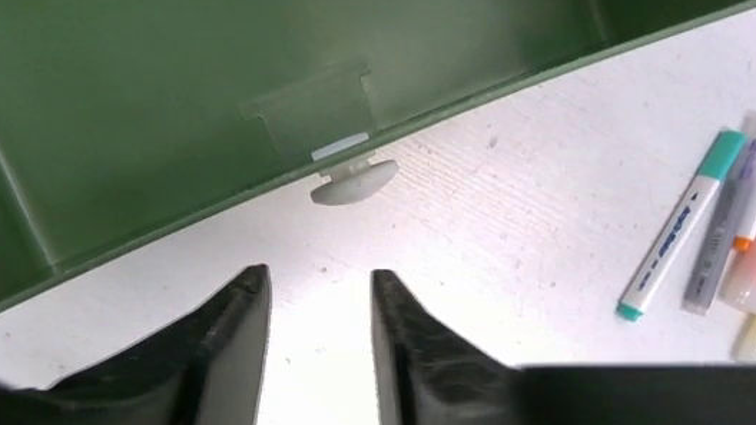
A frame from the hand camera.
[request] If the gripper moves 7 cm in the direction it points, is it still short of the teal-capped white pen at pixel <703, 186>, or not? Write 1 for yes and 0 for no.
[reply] 1
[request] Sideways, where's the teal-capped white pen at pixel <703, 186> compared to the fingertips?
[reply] 8.4 in to the right, more or less.
